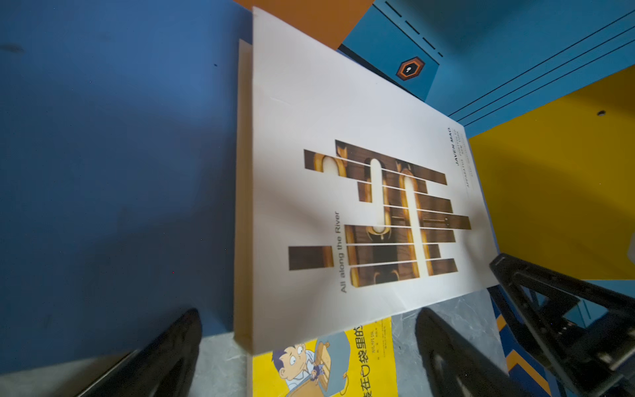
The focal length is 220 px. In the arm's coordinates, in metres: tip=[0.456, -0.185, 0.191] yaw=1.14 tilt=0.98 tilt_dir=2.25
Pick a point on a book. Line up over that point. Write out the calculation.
Book: at (364, 236)
Going straight down, the gripper lands at: (300, 322)
Error right in the image ≈ 0.045 m
Error up in the image ≈ 0.041 m
Image right, in the arm's axes = (cos(yaw), sin(yaw)) = (cos(1.14), sin(1.14)) = (0.418, 0.909)
Image up, in the arm's axes = (-sin(yaw), cos(yaw)) = (-0.909, 0.418)
Move = error right × image right + error up × image up = 0.045 × (0.418, 0.909) + 0.041 × (-0.909, 0.418) = (-0.018, 0.058) m
Goal = tip + move = (0.456, -0.185) + (-0.018, 0.058) = (0.438, -0.127) m
Distance to move = √((-0.018)² + 0.058²) = 0.061 m
Lined up already (within 0.02 m)? 0.061 ≥ 0.02, so no
